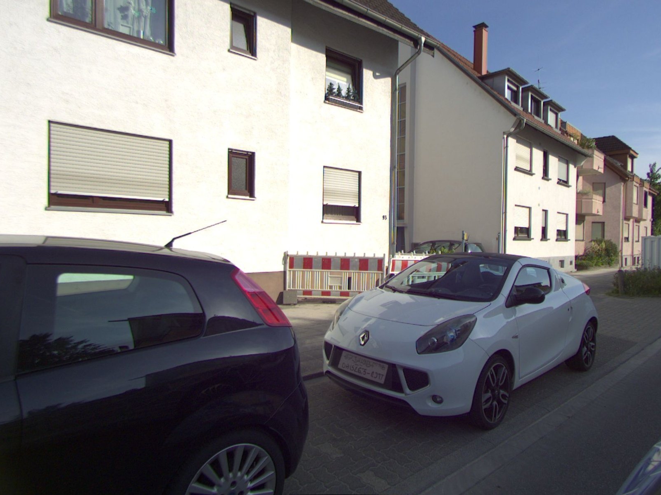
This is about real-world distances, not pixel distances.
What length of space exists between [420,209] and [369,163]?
850 centimetres

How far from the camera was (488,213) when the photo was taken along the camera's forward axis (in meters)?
16.0

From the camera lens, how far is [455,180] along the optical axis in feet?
56.0

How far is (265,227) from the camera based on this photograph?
8.54 metres

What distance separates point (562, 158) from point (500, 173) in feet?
23.6

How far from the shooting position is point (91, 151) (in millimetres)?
6696

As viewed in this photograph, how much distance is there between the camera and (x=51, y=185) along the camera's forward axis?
21.0 feet

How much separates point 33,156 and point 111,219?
1.35m

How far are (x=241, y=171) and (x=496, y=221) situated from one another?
11.1m

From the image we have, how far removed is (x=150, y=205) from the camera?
286 inches

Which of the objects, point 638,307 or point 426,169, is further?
point 426,169

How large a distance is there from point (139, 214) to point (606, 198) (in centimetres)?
3222

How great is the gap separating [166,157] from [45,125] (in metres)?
1.77

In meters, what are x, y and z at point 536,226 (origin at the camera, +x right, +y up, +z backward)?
(9.08, 0.90, -17.85)

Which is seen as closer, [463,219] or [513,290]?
[513,290]

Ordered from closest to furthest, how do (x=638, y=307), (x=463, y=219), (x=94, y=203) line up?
(x=94, y=203) < (x=638, y=307) < (x=463, y=219)

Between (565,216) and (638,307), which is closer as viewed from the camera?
(638,307)

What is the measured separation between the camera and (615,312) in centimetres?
894

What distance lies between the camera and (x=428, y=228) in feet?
59.4

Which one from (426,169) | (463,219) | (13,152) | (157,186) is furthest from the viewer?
(426,169)

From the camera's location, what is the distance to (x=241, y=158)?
817 cm

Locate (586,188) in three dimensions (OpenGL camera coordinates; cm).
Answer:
(1609, 358, -2547)

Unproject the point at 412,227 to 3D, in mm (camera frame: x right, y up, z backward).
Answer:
(3786, 894, -18665)
